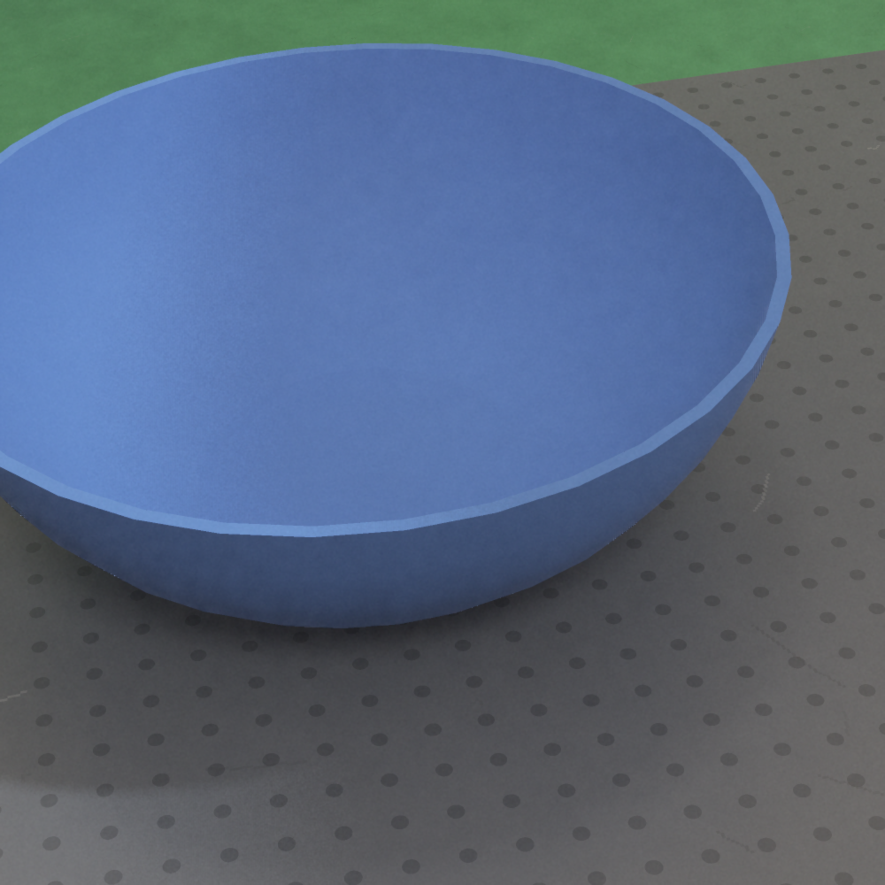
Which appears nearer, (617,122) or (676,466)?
(676,466)

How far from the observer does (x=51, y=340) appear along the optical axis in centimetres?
45.9

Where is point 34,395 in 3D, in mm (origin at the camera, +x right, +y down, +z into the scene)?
(-96, -11, 445)

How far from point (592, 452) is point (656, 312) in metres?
0.039

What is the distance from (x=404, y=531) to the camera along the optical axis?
1.125 ft

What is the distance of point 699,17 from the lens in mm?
2139

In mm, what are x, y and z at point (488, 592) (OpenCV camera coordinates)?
(9, 30, 375)

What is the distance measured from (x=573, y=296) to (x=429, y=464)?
2.38 inches

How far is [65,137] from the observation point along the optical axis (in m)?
0.468

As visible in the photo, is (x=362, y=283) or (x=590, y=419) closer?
(x=590, y=419)

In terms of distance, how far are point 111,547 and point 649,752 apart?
11.6 cm

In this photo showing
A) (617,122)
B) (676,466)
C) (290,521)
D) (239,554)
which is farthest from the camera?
(617,122)

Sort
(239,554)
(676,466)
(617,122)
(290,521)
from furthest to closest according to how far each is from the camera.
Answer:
(617,122) > (290,521) > (676,466) > (239,554)

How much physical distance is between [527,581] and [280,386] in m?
0.126

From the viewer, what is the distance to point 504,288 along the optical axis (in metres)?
0.491

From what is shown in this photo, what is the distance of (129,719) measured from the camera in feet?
1.313

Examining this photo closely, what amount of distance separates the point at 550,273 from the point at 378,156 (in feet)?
0.186

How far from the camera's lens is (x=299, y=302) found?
0.497 metres

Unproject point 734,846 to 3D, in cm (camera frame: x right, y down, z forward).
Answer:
(5.6, 7.8, 36.7)

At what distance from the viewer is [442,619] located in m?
0.420

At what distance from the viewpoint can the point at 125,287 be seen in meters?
0.480

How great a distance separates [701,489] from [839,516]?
0.107 feet
